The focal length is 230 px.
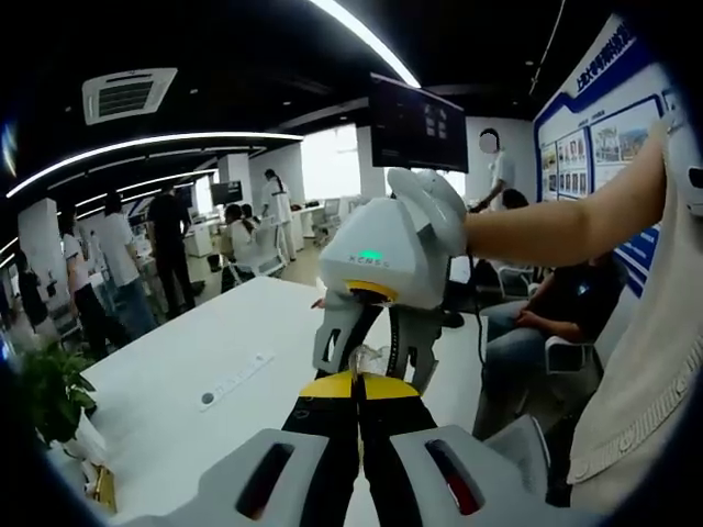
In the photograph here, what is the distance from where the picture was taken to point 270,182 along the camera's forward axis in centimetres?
347.6

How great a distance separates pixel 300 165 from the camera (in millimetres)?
5664

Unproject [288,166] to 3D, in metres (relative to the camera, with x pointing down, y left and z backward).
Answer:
(-2.699, 1.879, -5.850)

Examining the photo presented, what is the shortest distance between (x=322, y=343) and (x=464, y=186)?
15.344 feet

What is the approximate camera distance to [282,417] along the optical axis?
1.414ft

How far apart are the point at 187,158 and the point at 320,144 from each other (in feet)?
12.705

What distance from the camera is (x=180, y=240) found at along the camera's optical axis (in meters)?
2.154

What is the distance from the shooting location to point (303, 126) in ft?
15.985

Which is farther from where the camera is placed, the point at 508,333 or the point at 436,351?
the point at 508,333

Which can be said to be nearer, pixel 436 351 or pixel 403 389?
pixel 403 389

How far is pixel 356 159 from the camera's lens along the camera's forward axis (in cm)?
493.6

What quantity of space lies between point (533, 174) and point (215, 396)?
4979 mm

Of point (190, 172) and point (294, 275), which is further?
point (190, 172)

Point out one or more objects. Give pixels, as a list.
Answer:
- white table [165,385]

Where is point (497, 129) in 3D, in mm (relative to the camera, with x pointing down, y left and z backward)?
(-2559, -2668, -3266)

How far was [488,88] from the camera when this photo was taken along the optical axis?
2.335 metres

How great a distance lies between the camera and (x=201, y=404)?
43.1 cm

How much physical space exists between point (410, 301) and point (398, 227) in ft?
0.139
